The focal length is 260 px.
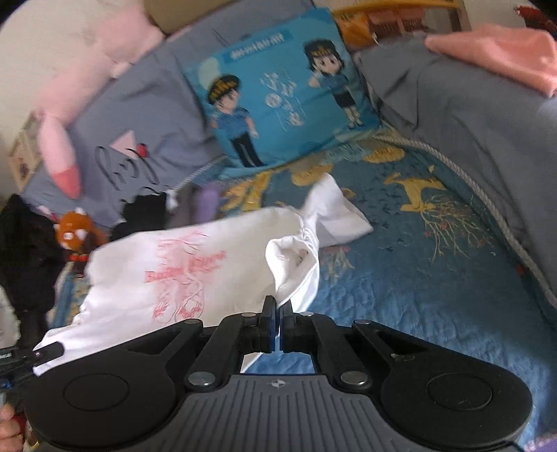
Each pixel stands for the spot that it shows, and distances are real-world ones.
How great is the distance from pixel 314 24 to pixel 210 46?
0.283 m

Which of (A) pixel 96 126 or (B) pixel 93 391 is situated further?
(A) pixel 96 126

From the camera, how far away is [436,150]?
0.366 m

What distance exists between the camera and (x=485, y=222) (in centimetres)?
27.1

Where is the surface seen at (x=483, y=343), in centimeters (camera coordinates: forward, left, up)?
(18.4, -20.5, -10.2)

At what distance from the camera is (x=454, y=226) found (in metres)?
0.283

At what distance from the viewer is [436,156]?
1.216 feet

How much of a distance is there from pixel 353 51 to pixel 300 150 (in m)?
0.323

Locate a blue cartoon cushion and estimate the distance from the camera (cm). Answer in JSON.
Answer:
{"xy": [279, 104], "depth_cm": 51.1}

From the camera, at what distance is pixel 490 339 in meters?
0.181

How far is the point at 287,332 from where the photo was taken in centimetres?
9.1

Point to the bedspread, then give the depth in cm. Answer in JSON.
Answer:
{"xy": [418, 278], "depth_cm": 26.4}

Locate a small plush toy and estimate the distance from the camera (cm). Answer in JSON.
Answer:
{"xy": [77, 236], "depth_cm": 66.6}

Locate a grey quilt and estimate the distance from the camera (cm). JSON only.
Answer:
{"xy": [470, 122], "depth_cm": 24.4}

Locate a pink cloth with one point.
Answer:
(505, 56)

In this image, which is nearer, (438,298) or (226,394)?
(226,394)

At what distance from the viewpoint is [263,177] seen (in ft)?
1.790

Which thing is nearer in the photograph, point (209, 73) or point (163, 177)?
point (209, 73)

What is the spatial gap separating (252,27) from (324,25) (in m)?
0.194

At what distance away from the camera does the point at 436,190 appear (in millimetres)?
341

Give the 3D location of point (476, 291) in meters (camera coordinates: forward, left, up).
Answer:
(0.220, -0.217, -0.054)

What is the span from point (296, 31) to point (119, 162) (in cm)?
65.2
